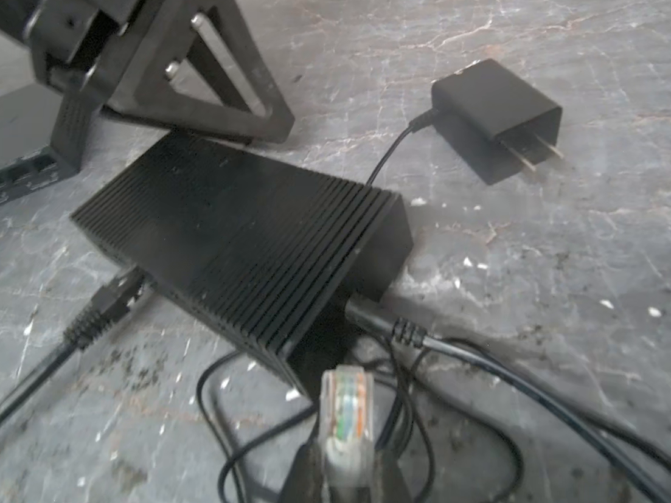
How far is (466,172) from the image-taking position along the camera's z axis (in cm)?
18.8

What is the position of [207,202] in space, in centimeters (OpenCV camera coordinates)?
(-5.2, -1.9, 16.8)

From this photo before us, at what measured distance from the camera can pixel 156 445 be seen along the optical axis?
0.15 meters

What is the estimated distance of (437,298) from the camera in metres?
0.15

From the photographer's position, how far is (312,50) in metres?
0.29

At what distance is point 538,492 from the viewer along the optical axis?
113mm

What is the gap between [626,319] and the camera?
133 millimetres

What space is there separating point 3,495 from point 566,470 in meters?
0.18

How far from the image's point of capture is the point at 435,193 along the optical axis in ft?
0.60

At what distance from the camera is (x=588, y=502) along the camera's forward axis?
0.11 metres

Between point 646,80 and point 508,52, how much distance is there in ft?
0.24

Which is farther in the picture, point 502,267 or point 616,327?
point 502,267

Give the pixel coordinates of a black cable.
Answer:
(98,308)

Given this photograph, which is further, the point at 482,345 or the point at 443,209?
the point at 443,209

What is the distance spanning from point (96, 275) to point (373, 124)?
6.27 inches

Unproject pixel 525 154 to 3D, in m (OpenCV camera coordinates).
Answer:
(0.084, -0.040, 0.175)

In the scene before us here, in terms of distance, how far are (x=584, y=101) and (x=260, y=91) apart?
161mm

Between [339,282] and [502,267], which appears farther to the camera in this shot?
[502,267]
